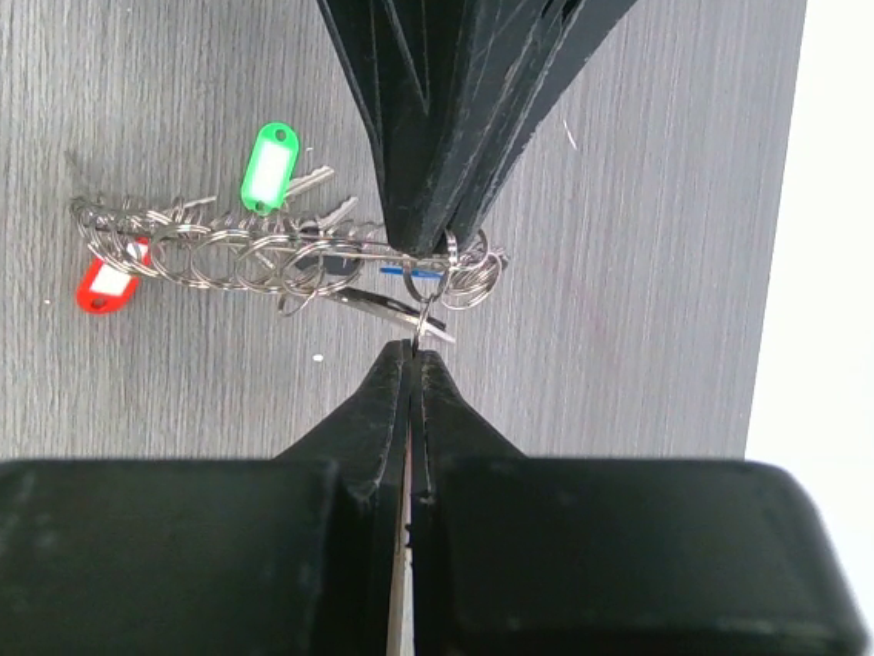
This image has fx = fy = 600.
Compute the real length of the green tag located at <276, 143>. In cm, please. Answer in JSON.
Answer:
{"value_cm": 4.7}
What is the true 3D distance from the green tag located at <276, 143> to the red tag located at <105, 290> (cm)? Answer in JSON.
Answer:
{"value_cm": 10.6}
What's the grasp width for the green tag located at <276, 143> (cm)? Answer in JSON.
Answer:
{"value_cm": 2.1}
